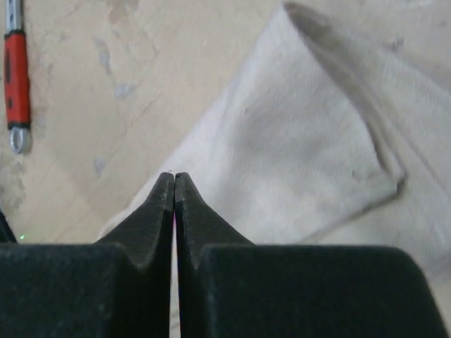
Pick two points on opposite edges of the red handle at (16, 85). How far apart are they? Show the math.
Actual size ≈ 10.5 cm
Endpoints: (14, 30), (18, 127)
Size in pixels = √((18 - 14)² + (127 - 30)²) = 97 px
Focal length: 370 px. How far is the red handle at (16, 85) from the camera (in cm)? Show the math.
Depth = focal length × actual size / size in pixels = 370 × 10.5 / 97 = 40.1 cm
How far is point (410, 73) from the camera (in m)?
0.160
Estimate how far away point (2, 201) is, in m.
0.457
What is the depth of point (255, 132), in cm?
20.1
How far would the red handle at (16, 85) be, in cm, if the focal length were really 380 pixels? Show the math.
Depth = focal length × actual size / size in pixels = 380 × 10.5 / 97 = 41.1 cm
